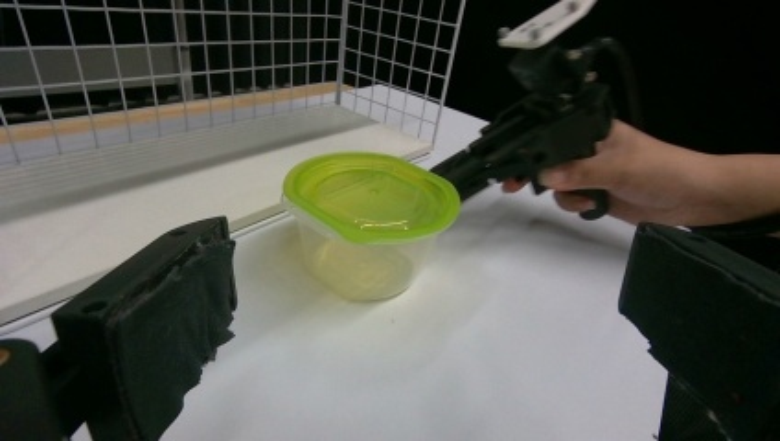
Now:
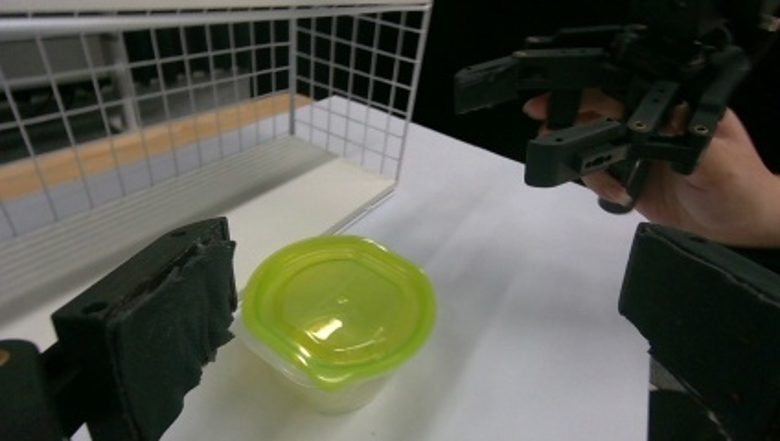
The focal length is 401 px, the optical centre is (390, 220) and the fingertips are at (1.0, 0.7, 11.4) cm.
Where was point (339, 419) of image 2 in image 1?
[362, 306]
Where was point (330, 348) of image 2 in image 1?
[360, 222]
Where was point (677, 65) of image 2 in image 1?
out of view
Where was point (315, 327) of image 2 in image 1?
[348, 209]
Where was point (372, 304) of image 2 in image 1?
[400, 202]
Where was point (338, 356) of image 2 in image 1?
[367, 227]
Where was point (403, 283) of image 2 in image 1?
[430, 191]
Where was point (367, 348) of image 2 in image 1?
[393, 226]
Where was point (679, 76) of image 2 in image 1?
out of view
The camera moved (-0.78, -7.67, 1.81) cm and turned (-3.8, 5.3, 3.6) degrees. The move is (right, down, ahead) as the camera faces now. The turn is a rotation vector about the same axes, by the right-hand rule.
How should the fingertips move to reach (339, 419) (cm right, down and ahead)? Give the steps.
In image 1: (362, 306)
Lens distortion: small
Without the rotation = (362, 306) rotated by (3.8, -5.3, -3.6) degrees = (330, 282)
Parallax in y = 282 − 419 = -137 px
Pixels from centre = 282 − 220 = 62 px
Depth = (focal length × move down − pixels from centre × move ahead) / parallax = (401 × (-7.67) − 62 × 1.81) / (-137) = (-3075.67 − 112.22) / (-137) = -3187.89 / (-137) = 23.3 cm
Right of the camera = (x − centre x) × depth / focal length = (339 − 390) × 23.3 / 401 = -3.0 cm
Down from the camera = (y − centre y) × depth / focal length = (419 − 220) × 23.3 / 401 = 11.6 cm
Offset = (right, down, depth) − fingertips = (-3.0, 11.6, 23.3) − (1.0, 0.7, 11.4) = (-4.0, 10.9, 11.9) cm
Is that point where the fingertips would close? no
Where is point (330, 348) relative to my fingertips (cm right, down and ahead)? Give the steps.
In image 1: (360, 222)
Lens distortion: small
Without the rotation = (360, 222) rotated by (3.8, -5.3, -3.6) degrees = (322, 198)
Parallax in y = 198 − 348 = -150 px
Pixels from centre = 198 − 220 = -22 px
Depth = (focal length × move down − pixels from centre × move ahead) / parallax = (401 × (-7.67) − (-22) × 1.81) / (-150) = (-3075.67 − (-39.82)) / (-150) = -3035.85 / (-150) = 20.2 cm
Right of the camera = (x − centre x) × depth / focal length = (330 − 390) × 20.2 / 401 = -3.0 cm
Down from the camera = (y − centre y) × depth / focal length = (348 − 220) × 20.2 / 401 = 6.4 cm
Offset = (right, down, depth) − fingertips = (-3.0, 6.4, 20.2) − (1.0, 0.7, 11.4) = (-4.0, 5.7, 8.8) cm
Is that point where the fingertips would close? no
